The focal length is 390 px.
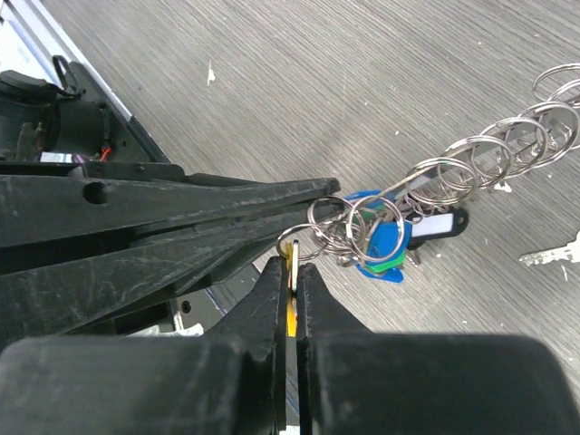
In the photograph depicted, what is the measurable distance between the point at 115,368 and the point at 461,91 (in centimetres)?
28.4

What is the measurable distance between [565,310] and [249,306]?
0.764 feet

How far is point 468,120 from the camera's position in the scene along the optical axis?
10.35 inches

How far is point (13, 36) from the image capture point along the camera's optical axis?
0.580 meters

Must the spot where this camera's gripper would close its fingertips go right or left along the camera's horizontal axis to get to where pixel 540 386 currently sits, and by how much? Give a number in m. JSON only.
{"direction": "right", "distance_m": 0.019}

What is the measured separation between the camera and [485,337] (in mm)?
35

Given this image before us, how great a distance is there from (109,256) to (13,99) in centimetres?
32.7

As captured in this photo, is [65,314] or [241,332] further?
[65,314]

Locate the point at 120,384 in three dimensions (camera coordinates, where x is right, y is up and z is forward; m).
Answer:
(-0.014, -0.014, 0.033)

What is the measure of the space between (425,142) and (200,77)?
9.17 inches

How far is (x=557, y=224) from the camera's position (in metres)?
0.238

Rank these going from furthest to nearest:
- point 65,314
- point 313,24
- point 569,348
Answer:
point 313,24, point 569,348, point 65,314

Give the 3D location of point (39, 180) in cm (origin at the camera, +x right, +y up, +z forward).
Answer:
(-7.4, 1.1, 11.8)

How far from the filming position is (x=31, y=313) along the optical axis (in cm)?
11.0

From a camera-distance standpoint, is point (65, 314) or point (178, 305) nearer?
point (65, 314)

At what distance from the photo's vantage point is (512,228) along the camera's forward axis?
25.1cm

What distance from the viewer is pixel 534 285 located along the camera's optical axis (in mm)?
246

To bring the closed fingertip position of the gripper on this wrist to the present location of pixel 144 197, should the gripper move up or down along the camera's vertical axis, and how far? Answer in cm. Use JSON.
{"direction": "up", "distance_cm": 2.7}

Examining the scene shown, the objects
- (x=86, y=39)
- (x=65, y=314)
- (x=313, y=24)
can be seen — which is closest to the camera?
(x=65, y=314)

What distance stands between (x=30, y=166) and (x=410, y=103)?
9.37 inches

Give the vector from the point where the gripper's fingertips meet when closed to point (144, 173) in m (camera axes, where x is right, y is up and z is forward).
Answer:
(-0.063, 0.039, 0.019)

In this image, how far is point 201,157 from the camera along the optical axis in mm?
396

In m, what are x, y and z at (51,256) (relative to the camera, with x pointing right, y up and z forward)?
(-0.073, -0.012, 0.121)

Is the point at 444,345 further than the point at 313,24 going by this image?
No

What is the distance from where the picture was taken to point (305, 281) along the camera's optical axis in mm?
117

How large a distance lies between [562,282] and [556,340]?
0.038 metres

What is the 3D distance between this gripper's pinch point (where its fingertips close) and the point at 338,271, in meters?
0.177
